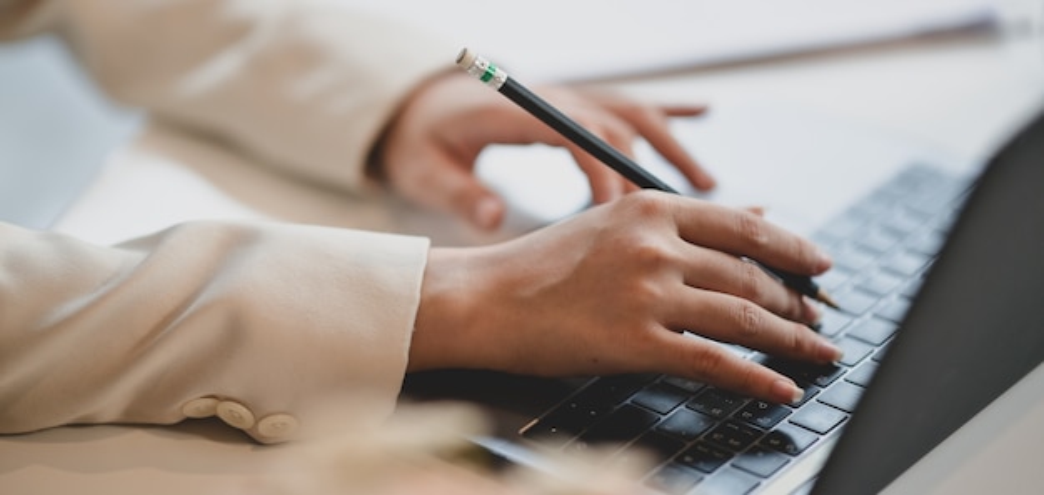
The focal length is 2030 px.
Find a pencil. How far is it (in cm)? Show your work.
Location: (601, 149)
Edge pixels: (457, 55), (834, 305)
Span in the image = √((834 − 457)² + (305 − 55)²) = 452 px
Real span ≈ 17.8 cm
Distance = focal length × real span ÷ span in the image = 2030 × 17.8 ÷ 452 = 79.9 cm
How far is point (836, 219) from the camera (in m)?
0.92
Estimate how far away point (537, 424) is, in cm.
73.8
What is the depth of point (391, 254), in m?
0.77
